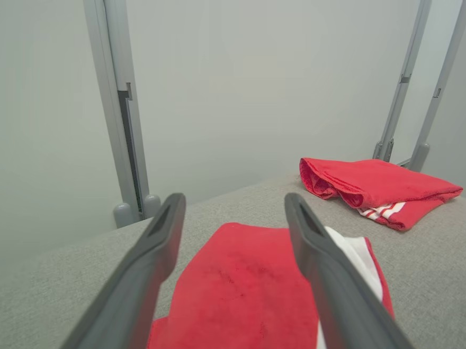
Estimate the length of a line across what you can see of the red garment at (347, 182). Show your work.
Actual size ≈ 20.3 cm
Endpoints: (300, 167), (432, 209)
Apparent size = √((432 − 300)² + (209 − 167)²) = 139 px
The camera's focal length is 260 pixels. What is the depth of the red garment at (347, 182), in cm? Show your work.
Depth = focal length × actual size / apparent size = 260 × 20.3 / 139 = 38.0 cm
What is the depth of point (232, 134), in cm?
69.6
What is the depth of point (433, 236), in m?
0.323
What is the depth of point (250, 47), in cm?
62.0
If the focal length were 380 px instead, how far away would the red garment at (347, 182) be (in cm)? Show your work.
Depth = focal length × actual size / apparent size = 380 × 20.3 / 139 = 55.5 cm
